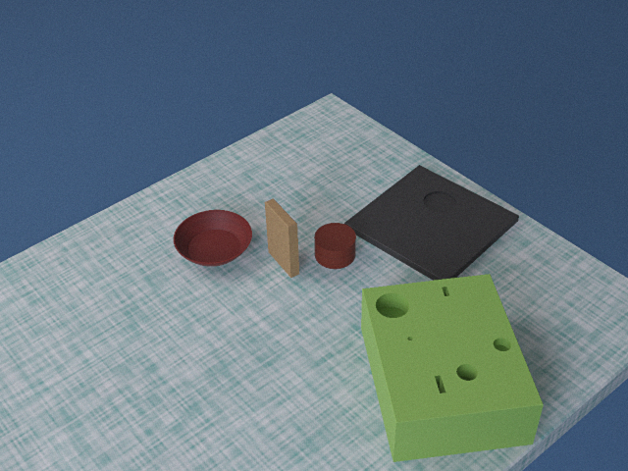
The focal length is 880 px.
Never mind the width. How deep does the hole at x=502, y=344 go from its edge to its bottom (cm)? 1.0
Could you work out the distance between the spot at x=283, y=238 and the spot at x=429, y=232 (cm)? 16.5
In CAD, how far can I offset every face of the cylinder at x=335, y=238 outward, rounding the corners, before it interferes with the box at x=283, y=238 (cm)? 2.5
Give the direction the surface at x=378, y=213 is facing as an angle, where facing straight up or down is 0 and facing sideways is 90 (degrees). 0
